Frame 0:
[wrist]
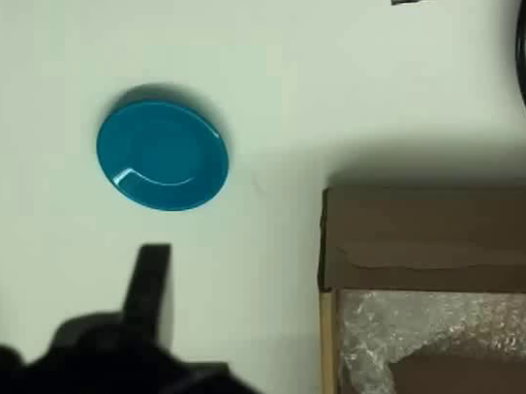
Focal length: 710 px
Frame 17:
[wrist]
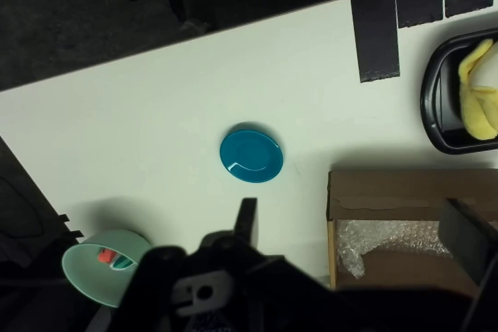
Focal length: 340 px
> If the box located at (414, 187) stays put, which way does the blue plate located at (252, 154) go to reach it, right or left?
right
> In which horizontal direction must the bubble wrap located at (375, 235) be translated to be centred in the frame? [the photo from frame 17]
left
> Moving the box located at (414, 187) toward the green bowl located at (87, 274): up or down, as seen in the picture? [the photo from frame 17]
down
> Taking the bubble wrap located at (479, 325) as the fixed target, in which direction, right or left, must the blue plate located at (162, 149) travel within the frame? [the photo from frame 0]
right
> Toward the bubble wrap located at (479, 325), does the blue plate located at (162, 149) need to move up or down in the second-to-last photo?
down
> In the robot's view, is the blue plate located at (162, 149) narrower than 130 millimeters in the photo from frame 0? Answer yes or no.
yes
